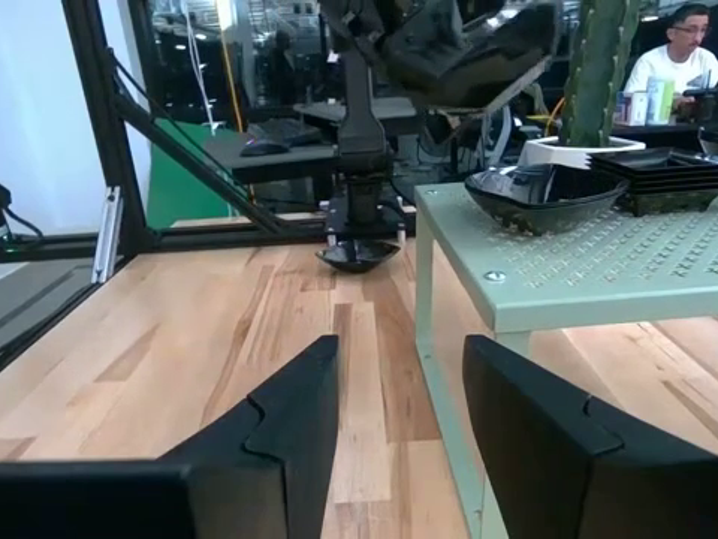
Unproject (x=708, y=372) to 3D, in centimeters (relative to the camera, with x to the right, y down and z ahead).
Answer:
(28.0, 8.2, 39.0)

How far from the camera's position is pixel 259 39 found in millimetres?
3309

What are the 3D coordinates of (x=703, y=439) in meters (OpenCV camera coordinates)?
(0.229, 0.113, 0.322)

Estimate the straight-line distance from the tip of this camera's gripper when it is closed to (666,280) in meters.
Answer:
0.151

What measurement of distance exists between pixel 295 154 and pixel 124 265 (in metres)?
0.546

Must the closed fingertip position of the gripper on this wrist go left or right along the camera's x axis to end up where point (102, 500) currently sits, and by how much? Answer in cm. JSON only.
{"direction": "left", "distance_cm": 2.9}

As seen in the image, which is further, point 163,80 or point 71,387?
point 163,80

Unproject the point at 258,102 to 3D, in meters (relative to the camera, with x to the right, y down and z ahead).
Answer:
(-0.717, -1.183, 3.462)

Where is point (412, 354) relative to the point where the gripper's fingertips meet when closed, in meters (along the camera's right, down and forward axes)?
(0.038, 0.057, 0.332)

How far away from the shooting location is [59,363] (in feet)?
1.524

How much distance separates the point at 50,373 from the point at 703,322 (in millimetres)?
617

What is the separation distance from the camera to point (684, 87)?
2597 mm

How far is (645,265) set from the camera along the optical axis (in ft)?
0.716

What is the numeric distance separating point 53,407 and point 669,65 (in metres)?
3.135

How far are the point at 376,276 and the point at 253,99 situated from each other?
3183 mm

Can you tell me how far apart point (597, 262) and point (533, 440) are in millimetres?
176

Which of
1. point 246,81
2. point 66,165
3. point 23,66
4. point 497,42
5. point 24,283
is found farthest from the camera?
point 246,81

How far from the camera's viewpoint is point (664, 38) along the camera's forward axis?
8.364 ft

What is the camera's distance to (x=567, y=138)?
0.644 meters

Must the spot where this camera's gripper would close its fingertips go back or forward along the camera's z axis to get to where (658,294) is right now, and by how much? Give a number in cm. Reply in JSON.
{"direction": "forward", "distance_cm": 8.4}

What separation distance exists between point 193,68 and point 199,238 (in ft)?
10.137

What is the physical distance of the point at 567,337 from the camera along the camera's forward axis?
45.3cm

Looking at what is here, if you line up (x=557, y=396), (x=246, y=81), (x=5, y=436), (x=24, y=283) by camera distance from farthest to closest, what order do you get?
1. (x=246, y=81)
2. (x=24, y=283)
3. (x=5, y=436)
4. (x=557, y=396)

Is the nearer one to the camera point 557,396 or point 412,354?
point 557,396

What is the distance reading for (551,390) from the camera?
0.251ft

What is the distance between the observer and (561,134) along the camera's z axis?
2.153ft
